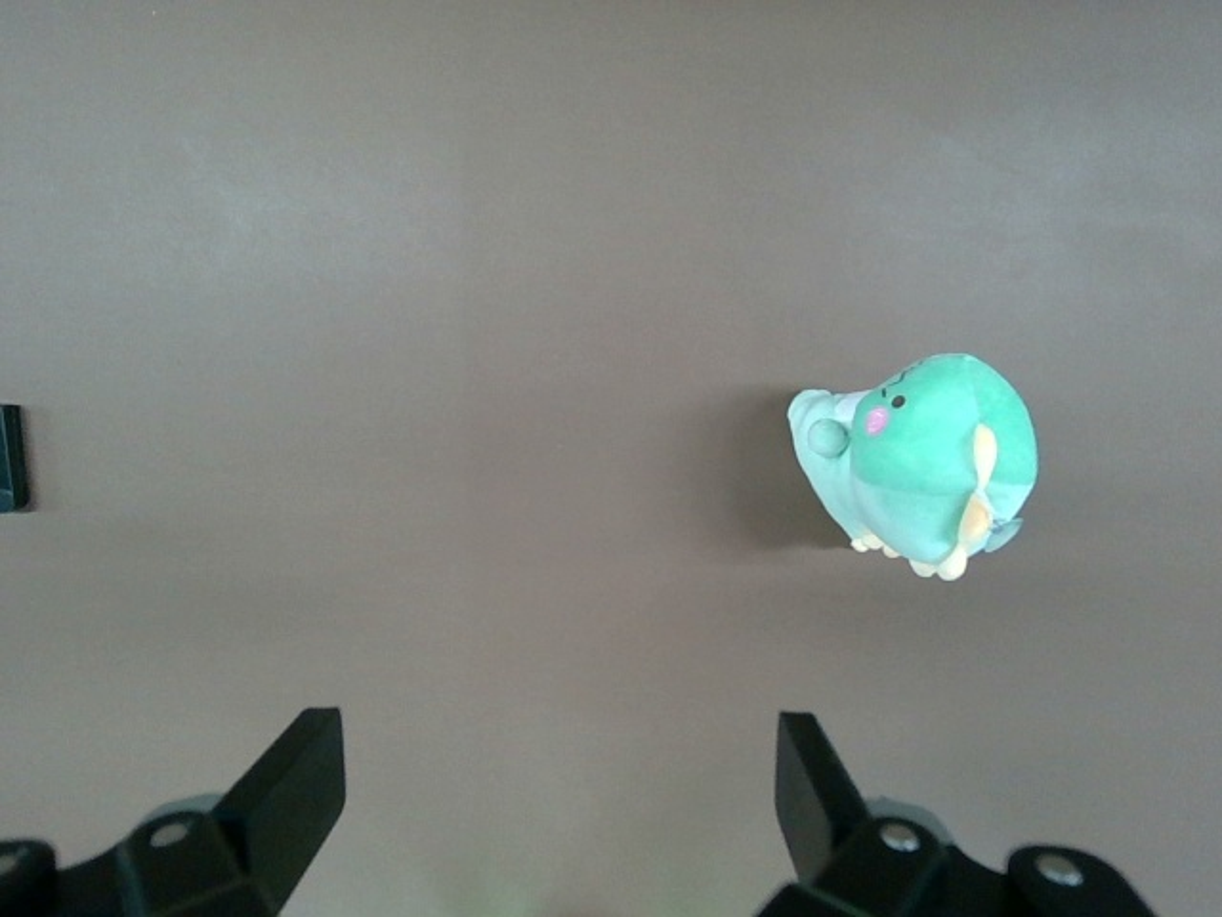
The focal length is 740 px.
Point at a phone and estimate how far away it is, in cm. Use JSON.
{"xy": [8, 461], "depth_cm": 56.4}
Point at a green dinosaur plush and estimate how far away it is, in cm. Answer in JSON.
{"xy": [917, 465], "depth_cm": 41.3}
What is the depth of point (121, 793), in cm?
63.4
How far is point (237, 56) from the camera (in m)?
0.53
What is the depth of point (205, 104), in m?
0.53
